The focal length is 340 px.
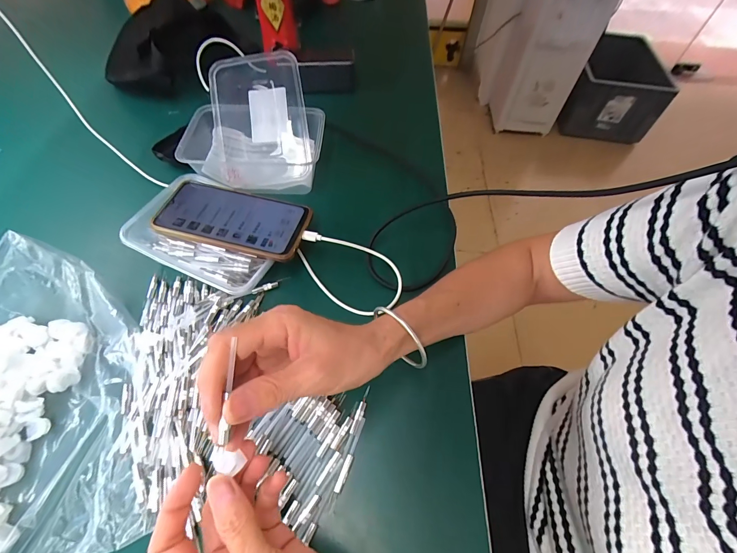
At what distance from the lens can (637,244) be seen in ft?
0.832

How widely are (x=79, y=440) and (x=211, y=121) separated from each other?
397mm

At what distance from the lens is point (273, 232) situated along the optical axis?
366mm

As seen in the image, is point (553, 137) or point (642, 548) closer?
point (642, 548)

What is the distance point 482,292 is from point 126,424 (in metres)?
0.335

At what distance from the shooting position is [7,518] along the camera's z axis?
260 millimetres

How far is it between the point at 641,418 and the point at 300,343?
24.6 centimetres

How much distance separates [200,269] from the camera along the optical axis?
1.171 ft

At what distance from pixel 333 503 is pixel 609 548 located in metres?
0.199

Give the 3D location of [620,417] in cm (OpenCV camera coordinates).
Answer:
(19.1, 10.7, 25.4)

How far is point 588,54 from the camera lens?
146.7 centimetres

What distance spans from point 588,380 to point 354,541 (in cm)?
25.9

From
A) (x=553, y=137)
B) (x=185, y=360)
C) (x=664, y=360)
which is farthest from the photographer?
(x=553, y=137)

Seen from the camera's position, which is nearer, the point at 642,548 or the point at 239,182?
the point at 642,548

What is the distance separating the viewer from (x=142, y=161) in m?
0.571

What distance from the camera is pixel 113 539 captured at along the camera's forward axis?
252mm

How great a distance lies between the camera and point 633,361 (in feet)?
0.881

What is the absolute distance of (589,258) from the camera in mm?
288

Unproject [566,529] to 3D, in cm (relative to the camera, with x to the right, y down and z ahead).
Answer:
(18.7, 24.0, 31.8)

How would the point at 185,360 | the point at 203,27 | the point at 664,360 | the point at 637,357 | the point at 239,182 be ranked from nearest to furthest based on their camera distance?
the point at 664,360
the point at 637,357
the point at 185,360
the point at 239,182
the point at 203,27

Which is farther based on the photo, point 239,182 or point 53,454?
point 239,182

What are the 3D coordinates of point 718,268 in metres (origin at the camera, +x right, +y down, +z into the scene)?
(0.222, -0.005, 0.213)

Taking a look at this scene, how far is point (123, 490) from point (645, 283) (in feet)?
1.465
